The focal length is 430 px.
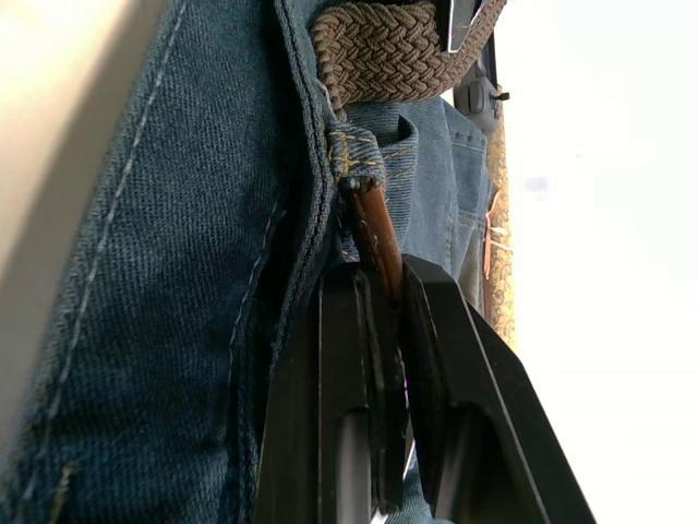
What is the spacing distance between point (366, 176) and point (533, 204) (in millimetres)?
626

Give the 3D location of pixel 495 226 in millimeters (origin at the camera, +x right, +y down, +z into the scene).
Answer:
(183, -41, 529)

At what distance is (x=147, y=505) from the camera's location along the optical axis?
0.219 feet

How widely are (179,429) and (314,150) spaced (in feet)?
0.19

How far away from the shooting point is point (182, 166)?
78mm

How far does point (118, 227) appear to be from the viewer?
0.07 m

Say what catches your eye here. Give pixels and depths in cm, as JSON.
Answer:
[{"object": "denim shorts", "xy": [165, 274], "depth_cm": 7.3}]

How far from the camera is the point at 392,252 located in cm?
8.6

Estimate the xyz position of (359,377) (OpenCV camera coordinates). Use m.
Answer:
(0.002, 0.017, 0.060)

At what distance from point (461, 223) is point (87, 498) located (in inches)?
11.65

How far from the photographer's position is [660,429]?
0.53 meters

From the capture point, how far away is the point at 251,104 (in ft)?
0.30

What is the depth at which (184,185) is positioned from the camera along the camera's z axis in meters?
0.08

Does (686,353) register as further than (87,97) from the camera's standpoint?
Yes

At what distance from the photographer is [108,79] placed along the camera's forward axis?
0.07m

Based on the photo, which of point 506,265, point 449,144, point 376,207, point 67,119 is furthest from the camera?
point 506,265

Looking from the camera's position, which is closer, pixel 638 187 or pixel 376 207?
pixel 376 207

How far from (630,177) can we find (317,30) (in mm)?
652
